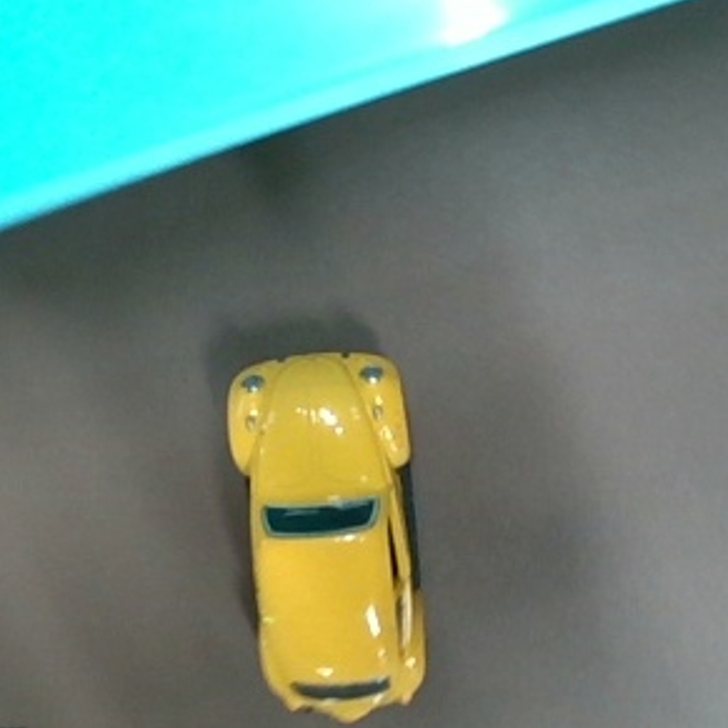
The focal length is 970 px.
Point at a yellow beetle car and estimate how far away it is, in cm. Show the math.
Pixel: (316, 426)
Edge pixels: (307, 357), (359, 718)
Size in pixels = √((359 − 307)² + (718 − 357)²) = 365 px
Physical size ≈ 9.9 cm
Depth = focal length × physical size ÷ size in pixels = 970 × 9.9 ÷ 365 = 26.3 cm
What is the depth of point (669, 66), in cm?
25.4
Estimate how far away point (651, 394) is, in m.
0.275
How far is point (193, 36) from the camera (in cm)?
25.2
